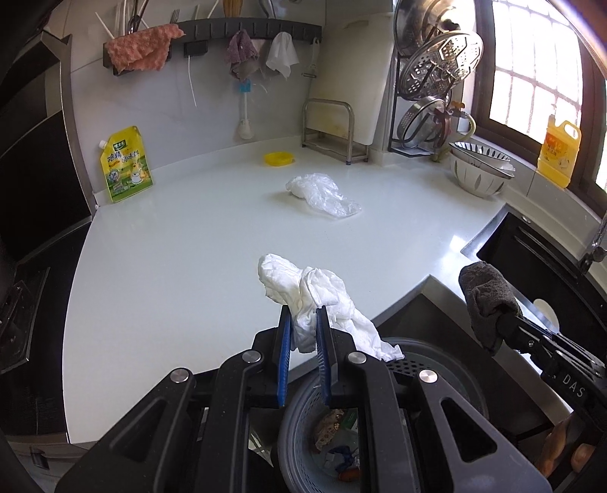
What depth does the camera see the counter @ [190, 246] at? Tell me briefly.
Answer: It's about 31.4cm away.
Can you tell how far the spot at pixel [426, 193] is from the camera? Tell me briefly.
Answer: Depth: 47.3cm.
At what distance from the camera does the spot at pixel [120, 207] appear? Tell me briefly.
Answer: Looks like 42.4cm.
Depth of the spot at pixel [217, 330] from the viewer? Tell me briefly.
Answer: I'd say 21.2cm.
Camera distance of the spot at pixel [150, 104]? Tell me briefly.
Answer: That's 39.7cm.
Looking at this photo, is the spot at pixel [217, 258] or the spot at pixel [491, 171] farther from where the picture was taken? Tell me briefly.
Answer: The spot at pixel [491, 171] sits farther back.
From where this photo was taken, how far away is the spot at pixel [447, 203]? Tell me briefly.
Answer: 44.1cm from the camera.
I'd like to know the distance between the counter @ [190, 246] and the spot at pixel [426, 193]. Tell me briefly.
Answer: The distance is about 49.7cm.
